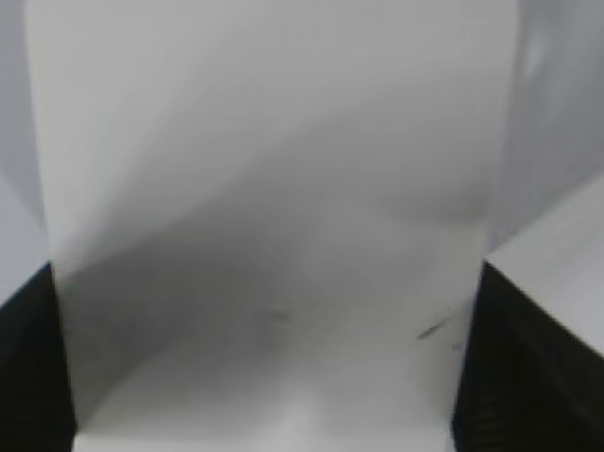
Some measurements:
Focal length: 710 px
Could you figure out which of the spot at pixel column 547, row 254 and the eraser located at column 267, row 121 is farther away? Answer in a sentence.
Ranking the spot at pixel column 547, row 254 and the eraser located at column 267, row 121 by depth, the farther comes out as the spot at pixel column 547, row 254.
Work out how far the spot at pixel column 62, row 183 is from the camera's viewpoint. Answer in a sentence.
The spot at pixel column 62, row 183 appears at a camera distance of 92mm.
Depth to the spot at pixel column 457, row 114, please. Answer in a sentence.
The spot at pixel column 457, row 114 has a depth from the camera of 89mm.
Could you work out the distance between the spot at pixel column 62, row 183 and the eraser located at column 267, row 121? Answer in a sentence.
distance from the spot at pixel column 62, row 183 to the eraser located at column 267, row 121 is roughly 28mm
More than 50mm between the camera and the spot at pixel column 202, row 98?
yes
Estimate how far the spot at pixel column 202, row 98 lies from the spot at pixel column 229, row 278 in the physical scene. Answer in a sentence.
Going straight from the spot at pixel column 229, row 278 to the spot at pixel column 202, row 98 covers 26mm.
the depth at the spot at pixel column 229, row 278? Answer in a sentence.
From where the picture was taken, the spot at pixel column 229, row 278 is about 99mm away.
How far is it from the spot at pixel column 502, row 321 over to the spot at pixel column 547, row 254? Answer in a sentence.
The Euclidean distance from the spot at pixel column 502, row 321 to the spot at pixel column 547, row 254 measures 39mm.
